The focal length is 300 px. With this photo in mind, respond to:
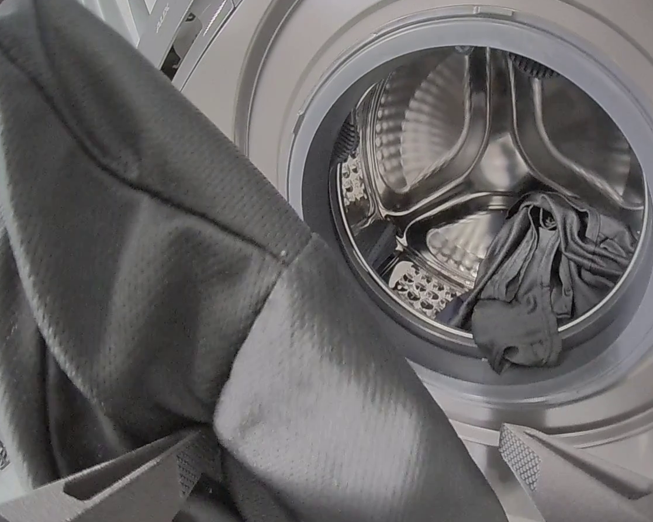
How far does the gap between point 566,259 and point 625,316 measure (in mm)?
131

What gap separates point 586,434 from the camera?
0.191 metres

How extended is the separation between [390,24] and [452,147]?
12.27 inches

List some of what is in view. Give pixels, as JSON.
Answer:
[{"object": "garment", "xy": [258, 330]}]

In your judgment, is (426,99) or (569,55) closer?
(569,55)

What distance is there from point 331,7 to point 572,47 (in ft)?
0.499

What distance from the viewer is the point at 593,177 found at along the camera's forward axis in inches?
12.18

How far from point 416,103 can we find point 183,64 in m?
0.336

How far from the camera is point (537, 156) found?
34.4 centimetres

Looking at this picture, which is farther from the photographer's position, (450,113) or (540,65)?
(450,113)

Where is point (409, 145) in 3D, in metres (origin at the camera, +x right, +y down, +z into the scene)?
(0.137, -0.195, 0.482)

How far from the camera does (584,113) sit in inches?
11.24

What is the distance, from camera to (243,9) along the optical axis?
0.666 feet

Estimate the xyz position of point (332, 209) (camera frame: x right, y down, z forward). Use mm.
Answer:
(6, -56, 326)

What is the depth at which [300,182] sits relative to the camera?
0.872 feet

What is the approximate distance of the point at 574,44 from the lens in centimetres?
10.3

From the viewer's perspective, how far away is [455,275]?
54.0 centimetres

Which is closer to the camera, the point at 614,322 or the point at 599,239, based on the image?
the point at 614,322
